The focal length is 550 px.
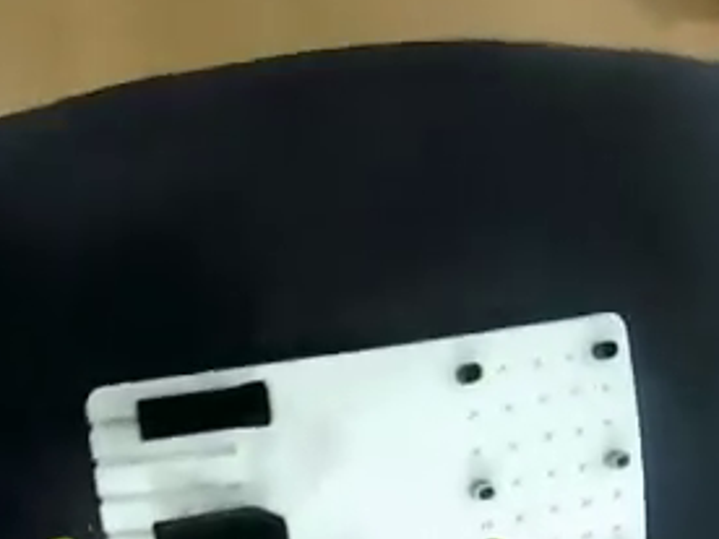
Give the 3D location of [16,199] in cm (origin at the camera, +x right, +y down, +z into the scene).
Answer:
(-20.7, -5.1, 29.2)

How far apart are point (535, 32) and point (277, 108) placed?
3.724 ft

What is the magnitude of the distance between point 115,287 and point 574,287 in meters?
0.25

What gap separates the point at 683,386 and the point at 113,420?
326 mm

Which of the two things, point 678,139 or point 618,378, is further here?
point 678,139

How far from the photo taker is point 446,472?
0.26m

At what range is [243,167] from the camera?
303mm

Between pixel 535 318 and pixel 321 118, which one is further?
pixel 321 118

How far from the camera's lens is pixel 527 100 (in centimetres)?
32.5

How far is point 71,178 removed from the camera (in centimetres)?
29.7

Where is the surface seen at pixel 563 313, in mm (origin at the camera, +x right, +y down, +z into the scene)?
(114, 21, 291)

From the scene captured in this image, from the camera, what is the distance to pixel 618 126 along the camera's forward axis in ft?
1.07

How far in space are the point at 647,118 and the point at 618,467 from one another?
22.6cm

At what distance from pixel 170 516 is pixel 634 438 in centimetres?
25.5

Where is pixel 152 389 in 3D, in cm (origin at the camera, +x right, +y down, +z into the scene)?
(-10.6, 6.0, 26.5)

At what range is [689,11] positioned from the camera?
1.29 metres

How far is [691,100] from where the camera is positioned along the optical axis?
33.7cm

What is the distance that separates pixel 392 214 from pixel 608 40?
4.133 ft

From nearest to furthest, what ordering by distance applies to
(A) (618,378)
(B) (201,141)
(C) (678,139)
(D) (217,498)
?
(D) (217,498) < (A) (618,378) < (B) (201,141) < (C) (678,139)

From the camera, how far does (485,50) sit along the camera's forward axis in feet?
1.09

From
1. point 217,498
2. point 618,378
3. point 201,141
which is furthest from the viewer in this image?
point 201,141

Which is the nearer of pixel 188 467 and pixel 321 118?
pixel 188 467

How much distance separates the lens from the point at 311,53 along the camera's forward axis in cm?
32.7
